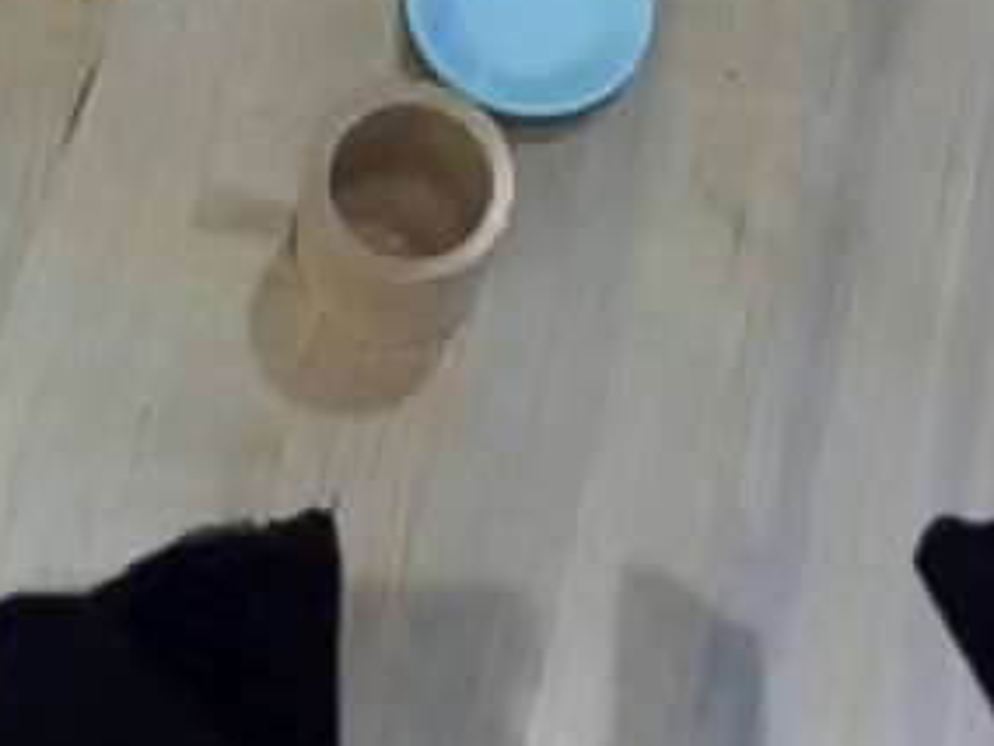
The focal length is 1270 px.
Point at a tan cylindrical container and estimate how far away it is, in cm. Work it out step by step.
Position in the image: (411, 180)
Edge pixels: (353, 330), (447, 92)
Apparent size = √((447 − 353)² + (330 − 92)²) = 256 px
Real size ≈ 7.1 cm
Distance = focal length × real size ÷ apparent size = 1270 × 7.1 ÷ 256 = 35.2 cm
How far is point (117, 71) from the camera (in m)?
0.401
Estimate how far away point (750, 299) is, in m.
0.399
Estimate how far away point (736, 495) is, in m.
0.385
